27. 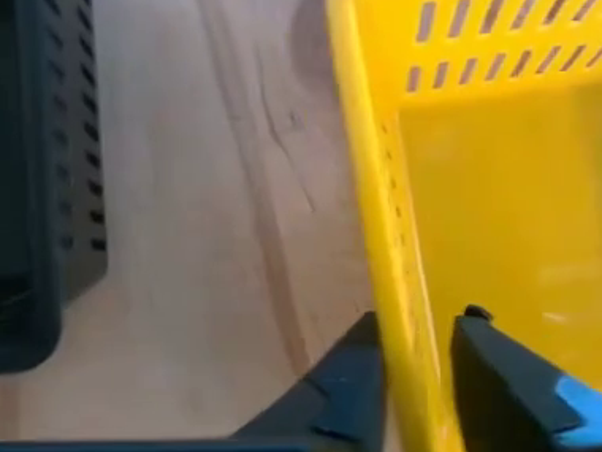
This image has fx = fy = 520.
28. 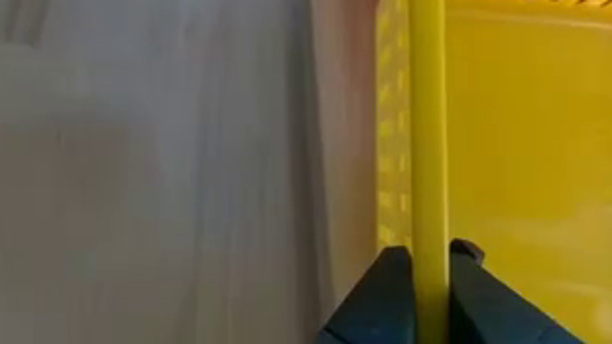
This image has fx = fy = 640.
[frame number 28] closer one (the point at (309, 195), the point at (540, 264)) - The point at (540, 264)
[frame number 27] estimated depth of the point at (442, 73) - 12 cm
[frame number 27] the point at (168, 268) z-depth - 15 cm
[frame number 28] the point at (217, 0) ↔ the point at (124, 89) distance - 5 cm
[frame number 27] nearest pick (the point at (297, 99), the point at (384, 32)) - The point at (384, 32)
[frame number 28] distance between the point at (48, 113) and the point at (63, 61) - 2 cm
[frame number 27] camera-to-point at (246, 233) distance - 15 cm
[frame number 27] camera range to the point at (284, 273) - 14 cm
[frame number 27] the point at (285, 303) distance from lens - 14 cm
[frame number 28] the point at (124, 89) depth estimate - 21 cm
